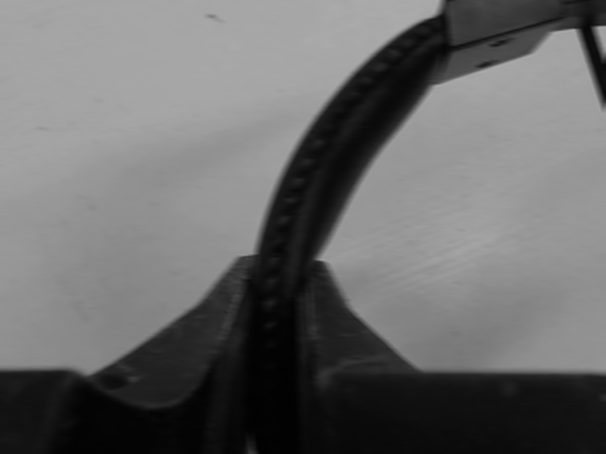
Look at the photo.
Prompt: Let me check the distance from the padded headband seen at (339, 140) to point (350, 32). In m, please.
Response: Close to 0.280m.

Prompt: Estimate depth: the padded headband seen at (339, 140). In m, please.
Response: Somewhere near 0.119m.

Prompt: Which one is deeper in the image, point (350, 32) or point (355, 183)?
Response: My answer is point (350, 32).

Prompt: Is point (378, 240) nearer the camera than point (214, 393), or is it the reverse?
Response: Point (214, 393) is closest.

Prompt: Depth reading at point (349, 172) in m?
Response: Roughly 0.120m from the viewpoint.

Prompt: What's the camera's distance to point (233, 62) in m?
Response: It's 0.371m away.

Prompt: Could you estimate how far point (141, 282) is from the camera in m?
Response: Somewhere near 0.336m.

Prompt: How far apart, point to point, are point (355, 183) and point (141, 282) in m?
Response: Best guess: 0.238m.

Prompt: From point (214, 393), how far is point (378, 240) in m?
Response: About 0.273m.

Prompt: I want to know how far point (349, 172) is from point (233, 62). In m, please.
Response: approx 0.272m

